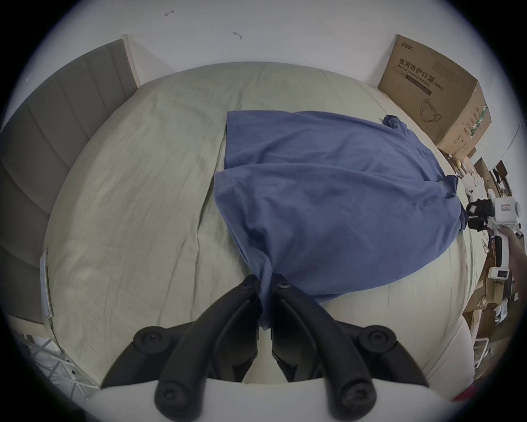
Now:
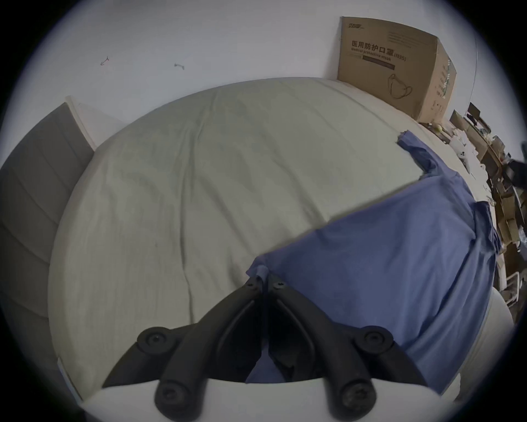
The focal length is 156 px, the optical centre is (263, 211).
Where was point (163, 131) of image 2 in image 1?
[215, 83]
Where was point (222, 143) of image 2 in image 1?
[263, 102]
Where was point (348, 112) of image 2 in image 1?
[370, 113]
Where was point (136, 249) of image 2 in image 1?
[181, 147]
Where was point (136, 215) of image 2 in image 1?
[186, 129]
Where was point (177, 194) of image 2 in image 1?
[224, 123]
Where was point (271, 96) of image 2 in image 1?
[310, 82]
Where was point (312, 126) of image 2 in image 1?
[334, 111]
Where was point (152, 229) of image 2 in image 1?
[199, 138]
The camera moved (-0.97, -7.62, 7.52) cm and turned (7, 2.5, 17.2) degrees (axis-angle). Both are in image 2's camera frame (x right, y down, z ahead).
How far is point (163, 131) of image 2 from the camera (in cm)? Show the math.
In image 1: (215, 83)
Lens distortion: too large to triangulate
Estimated depth ≈ 31.3 cm
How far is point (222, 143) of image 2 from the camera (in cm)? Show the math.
In image 1: (263, 102)
Lens distortion: too large to triangulate
Estimated depth ≈ 24.1 cm
